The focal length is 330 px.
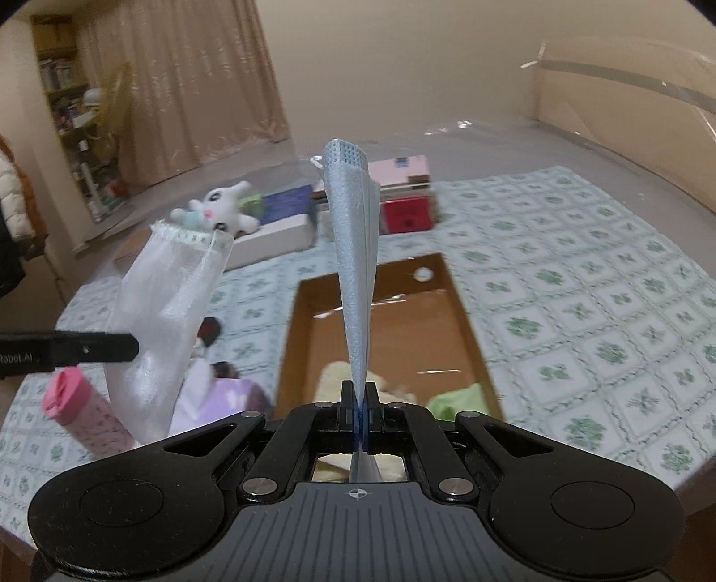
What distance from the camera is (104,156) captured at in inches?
65.40

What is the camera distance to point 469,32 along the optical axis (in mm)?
1051

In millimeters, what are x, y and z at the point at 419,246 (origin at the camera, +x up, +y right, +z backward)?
(118, 115, -611)

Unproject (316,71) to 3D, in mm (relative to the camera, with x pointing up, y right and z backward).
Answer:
(1009, -175, -1153)

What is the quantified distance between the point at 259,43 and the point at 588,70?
178.5 cm

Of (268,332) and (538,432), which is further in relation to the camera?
(268,332)

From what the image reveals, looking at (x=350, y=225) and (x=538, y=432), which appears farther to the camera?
(x=538, y=432)

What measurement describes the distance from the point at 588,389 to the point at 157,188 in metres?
2.466

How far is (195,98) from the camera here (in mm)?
1692

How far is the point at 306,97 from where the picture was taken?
1224 millimetres

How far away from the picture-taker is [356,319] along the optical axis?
0.375ft

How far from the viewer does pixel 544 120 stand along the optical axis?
1269 millimetres

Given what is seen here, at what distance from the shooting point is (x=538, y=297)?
45.2 cm

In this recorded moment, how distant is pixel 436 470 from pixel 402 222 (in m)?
0.633

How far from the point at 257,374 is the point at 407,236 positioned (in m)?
0.386

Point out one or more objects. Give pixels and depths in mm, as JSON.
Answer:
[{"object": "folded blue face mask", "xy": [355, 268], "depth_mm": 115}, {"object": "open cardboard box", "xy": [402, 328], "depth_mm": 458}, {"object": "pink bottle", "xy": [85, 416], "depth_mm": 319}]

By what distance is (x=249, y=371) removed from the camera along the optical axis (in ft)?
1.514

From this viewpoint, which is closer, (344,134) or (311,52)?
(311,52)
